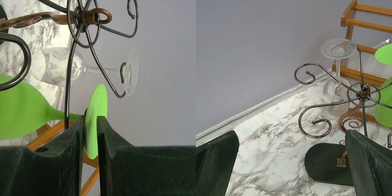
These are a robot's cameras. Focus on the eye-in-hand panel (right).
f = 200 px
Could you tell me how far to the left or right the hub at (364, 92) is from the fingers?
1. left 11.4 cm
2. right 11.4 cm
2. right 11.4 cm
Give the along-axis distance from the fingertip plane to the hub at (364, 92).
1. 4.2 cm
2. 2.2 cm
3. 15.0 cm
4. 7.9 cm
3. 15.0 cm
